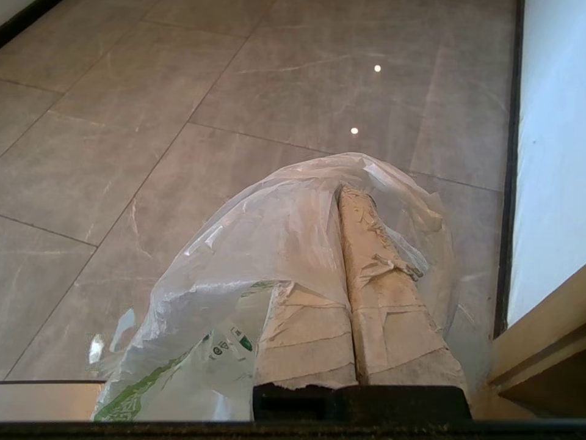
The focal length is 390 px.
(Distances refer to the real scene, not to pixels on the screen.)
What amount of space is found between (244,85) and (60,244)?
63.3cm

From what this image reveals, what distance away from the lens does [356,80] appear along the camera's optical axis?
1.132 meters

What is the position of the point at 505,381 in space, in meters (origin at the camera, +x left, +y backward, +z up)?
(-0.343, -0.629, -0.262)

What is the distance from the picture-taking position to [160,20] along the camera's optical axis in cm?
136.4

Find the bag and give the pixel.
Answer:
(251, 256)

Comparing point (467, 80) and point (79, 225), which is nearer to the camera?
point (79, 225)

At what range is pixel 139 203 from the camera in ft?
2.990

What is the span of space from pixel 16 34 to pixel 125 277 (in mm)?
1092

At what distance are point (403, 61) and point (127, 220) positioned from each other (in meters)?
0.891

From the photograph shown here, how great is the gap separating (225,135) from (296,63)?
1.145 ft

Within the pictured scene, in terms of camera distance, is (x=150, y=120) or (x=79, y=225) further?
(x=150, y=120)

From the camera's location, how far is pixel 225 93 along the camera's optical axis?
112.5cm

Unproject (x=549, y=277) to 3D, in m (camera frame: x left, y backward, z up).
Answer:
(-0.373, -0.564, -0.084)

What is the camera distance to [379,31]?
127.2cm

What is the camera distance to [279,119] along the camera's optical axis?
41.37 inches

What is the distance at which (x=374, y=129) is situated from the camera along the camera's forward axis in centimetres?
101.4

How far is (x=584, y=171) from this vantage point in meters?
0.539

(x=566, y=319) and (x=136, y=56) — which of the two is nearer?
(x=566, y=319)
